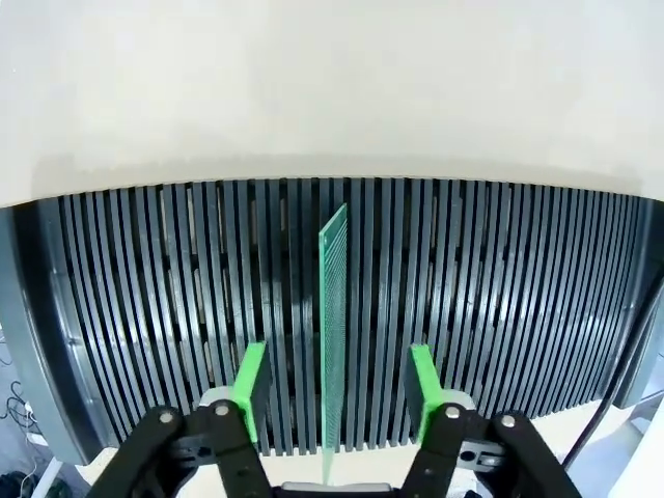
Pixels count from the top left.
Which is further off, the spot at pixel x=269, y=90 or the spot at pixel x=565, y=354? The spot at pixel x=565, y=354.
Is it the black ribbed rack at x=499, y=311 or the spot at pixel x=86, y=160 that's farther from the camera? The black ribbed rack at x=499, y=311.
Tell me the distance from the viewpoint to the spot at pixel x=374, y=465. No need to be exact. About 26 centimetres.
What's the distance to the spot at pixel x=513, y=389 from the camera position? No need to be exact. About 23 centimetres.
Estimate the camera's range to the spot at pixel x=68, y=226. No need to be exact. About 17 centimetres.
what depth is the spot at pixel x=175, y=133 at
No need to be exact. About 18 centimetres.
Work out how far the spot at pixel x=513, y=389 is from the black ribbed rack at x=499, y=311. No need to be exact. About 7 centimetres.
